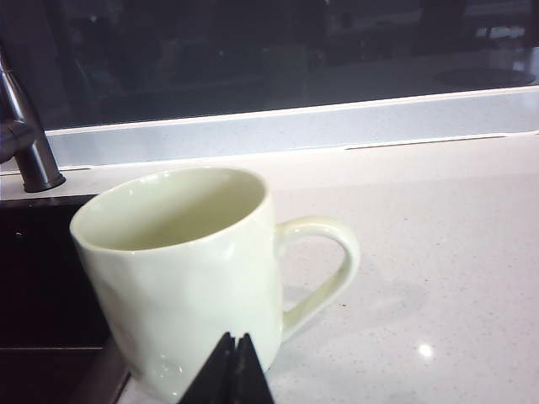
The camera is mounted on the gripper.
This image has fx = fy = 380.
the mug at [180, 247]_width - 10.6 cm.
